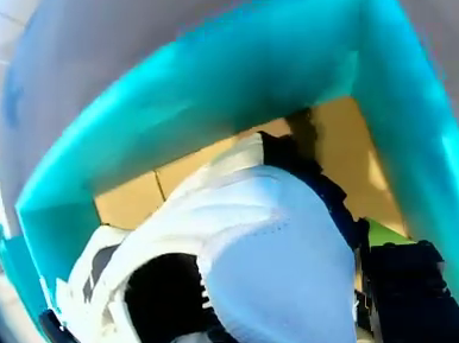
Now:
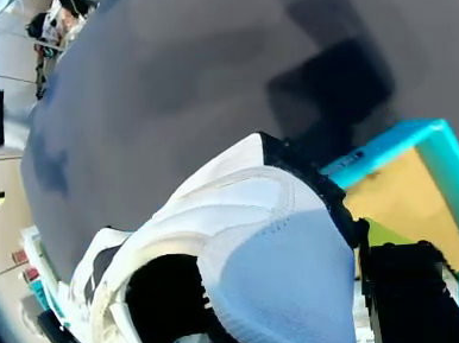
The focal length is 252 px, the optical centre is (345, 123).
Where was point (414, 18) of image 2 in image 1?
out of view
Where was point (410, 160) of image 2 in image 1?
[352, 139]
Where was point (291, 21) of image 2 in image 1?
out of view
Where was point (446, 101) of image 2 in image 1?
[432, 54]
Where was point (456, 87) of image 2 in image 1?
[450, 36]
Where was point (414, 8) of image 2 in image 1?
out of view
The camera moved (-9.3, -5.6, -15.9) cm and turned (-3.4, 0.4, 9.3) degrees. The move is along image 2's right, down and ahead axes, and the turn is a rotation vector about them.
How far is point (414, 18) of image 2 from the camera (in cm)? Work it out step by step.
In image 1: out of view, so can't triangulate
Depth by eye ≈ 37.7 cm
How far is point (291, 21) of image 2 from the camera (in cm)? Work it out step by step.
In image 1: out of view, so can't triangulate
Depth by eye ≈ 37.1 cm
